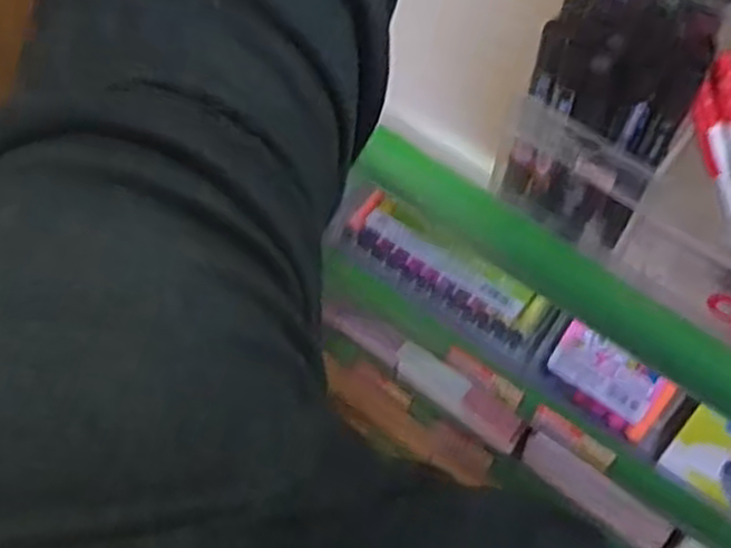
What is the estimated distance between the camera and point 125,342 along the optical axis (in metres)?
0.20

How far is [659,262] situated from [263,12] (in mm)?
322

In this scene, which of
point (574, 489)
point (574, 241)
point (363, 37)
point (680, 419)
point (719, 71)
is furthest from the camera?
point (574, 489)

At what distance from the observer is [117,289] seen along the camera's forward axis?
0.20m

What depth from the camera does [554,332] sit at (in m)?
0.64

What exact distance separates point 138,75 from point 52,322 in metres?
0.07

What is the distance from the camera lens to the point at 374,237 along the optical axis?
27.42 inches

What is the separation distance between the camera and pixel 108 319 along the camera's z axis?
201 millimetres

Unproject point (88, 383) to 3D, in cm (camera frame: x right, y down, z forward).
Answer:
(-6.3, 2.5, 19.4)

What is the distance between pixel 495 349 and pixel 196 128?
474 millimetres

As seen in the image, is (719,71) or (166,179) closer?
(166,179)

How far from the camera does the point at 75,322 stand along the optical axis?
0.651 ft

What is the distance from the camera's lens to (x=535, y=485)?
31.14 inches

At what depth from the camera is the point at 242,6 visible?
231 mm

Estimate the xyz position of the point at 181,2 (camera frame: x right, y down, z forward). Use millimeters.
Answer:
(-50, -74, 230)

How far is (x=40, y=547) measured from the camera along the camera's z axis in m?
0.18

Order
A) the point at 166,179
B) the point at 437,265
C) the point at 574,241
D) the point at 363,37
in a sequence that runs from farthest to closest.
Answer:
the point at 437,265
the point at 574,241
the point at 363,37
the point at 166,179

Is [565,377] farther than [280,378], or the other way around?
[565,377]

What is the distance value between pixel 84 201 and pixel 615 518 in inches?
27.09

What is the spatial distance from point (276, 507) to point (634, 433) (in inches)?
18.16

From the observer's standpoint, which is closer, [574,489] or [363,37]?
[363,37]

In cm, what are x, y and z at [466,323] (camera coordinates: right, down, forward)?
(8.1, 4.0, 67.2)

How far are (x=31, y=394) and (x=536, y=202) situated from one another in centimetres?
33.0
